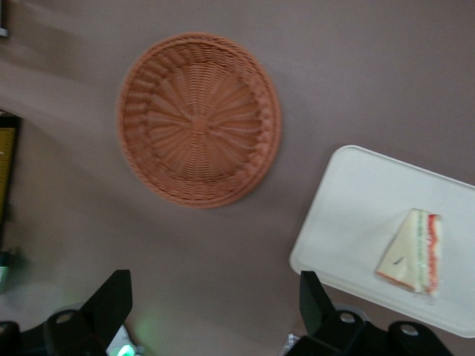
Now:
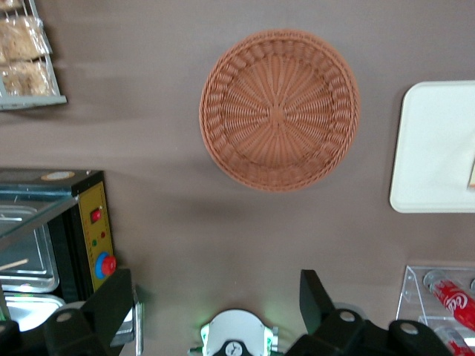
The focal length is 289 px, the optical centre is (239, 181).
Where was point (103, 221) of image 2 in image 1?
[1, 167]
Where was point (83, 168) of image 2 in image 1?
[3, 108]
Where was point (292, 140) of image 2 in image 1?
[209, 156]
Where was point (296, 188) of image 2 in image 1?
[191, 206]
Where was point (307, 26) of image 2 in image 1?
[259, 47]
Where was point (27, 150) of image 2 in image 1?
out of view
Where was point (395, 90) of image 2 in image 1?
[327, 144]
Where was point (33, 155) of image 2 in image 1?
out of view
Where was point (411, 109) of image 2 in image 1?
[338, 169]
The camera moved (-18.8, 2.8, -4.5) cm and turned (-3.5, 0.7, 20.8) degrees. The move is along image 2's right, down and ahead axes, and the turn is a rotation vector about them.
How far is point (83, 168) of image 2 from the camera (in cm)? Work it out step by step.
Match in image 1: (3, 108)
Lens distortion: small
With the camera's turn undone = (3, 108) rotated by (3.5, -0.7, -20.8) degrees = (-19, 180)
Disparity in x = -19 - 83 = -102 px
Pixels from centre = -19 - 239 = -258 px
Depth = (focal length · move right - pixels from centre · move ahead) / disparity = (289 · (-18.8) - (-258) · (-4.5)) / (-102) = (-5433.2 - 1161) / (-102) = -6594.2 / (-102) = 64.6 cm
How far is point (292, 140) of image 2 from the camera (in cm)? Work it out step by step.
Match in image 1: (209, 156)
Lens distortion: small
With the camera's turn undone = (209, 156) rotated by (3.5, -0.7, -20.8) degrees = (195, 151)
Disparity in x = 195 - 292 = -97 px
Pixels from centre = 195 - 239 = -44 px
Depth = (focal length · move right - pixels from centre · move ahead) / disparity = (289 · (-18.8) - (-44) · (-4.5)) / (-97) = (-5433.2 - 198) / (-97) = -5631.2 / (-97) = 58.1 cm
